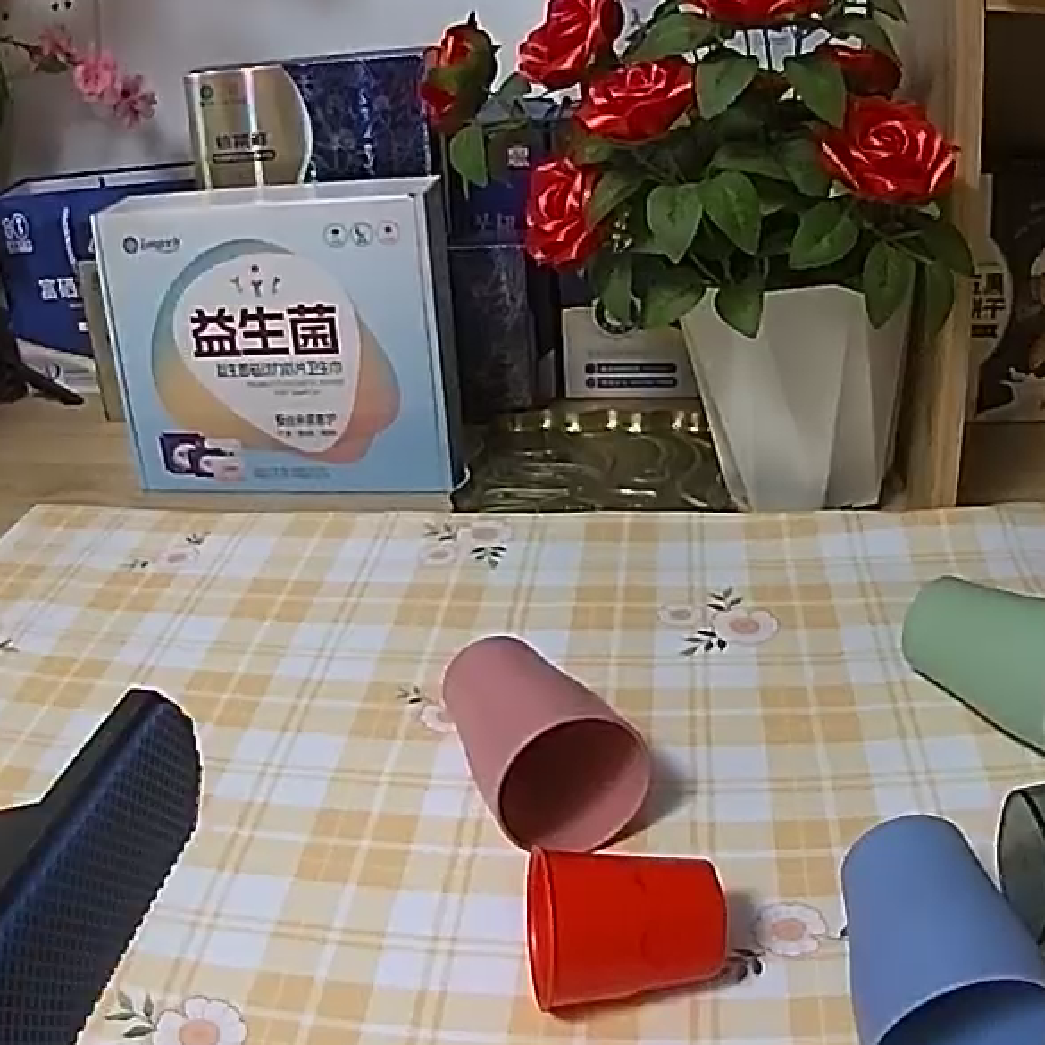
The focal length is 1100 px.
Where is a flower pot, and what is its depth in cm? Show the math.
Position in the image: (804, 393)
Endpoints: (704, 403), (897, 392)
Size in pixels = √((897 − 704)² + (403 − 392)²) = 193 px
True size ≈ 13.3 cm
Distance from the camera = focal length × true size / size in pixels = 1100 × 13.3 / 193 = 75.8 cm
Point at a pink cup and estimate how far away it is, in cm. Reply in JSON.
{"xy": [547, 717], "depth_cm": 43.5}
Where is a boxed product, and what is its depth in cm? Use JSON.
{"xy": [279, 329], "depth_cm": 80.0}
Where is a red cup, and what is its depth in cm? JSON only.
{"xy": [626, 926], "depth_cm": 35.3}
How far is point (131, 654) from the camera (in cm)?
58.7
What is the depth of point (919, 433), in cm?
75.9
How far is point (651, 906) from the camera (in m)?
0.360
